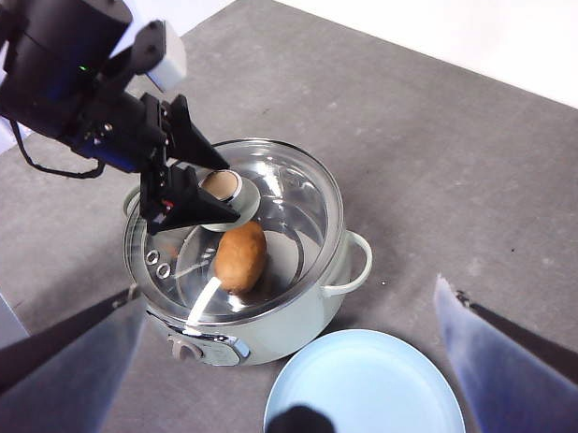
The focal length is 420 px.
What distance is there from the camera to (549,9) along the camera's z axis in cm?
58.5

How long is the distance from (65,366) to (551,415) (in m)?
0.097

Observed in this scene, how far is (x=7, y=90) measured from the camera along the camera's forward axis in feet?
0.896

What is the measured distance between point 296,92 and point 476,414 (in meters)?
0.723

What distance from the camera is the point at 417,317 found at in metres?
0.505

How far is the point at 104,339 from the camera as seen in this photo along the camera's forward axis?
101 mm

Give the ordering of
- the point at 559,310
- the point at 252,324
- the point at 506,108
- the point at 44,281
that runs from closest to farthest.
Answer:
the point at 252,324, the point at 559,310, the point at 44,281, the point at 506,108

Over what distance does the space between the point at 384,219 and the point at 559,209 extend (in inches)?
8.95

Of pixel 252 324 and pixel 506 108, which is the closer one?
pixel 252 324

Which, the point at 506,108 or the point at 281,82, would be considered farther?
the point at 281,82

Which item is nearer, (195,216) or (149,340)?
(195,216)

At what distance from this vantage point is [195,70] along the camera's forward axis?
2.793 ft

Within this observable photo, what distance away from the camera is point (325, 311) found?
0.453 m

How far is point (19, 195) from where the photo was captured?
70.8 centimetres

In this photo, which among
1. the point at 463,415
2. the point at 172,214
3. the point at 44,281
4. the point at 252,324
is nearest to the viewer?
the point at 172,214

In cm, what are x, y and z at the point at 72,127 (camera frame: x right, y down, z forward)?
(-15.3, -6.3, 30.1)

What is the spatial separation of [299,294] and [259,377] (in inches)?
5.85

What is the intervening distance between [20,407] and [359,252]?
509 mm

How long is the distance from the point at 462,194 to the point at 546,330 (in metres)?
0.204

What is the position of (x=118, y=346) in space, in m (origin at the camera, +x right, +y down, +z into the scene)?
(-0.043, 0.033, 0.108)

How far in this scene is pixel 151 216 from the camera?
0.354 metres

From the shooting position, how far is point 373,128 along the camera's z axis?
692 mm

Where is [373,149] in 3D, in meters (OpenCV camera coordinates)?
(0.134, -0.107, 0.668)
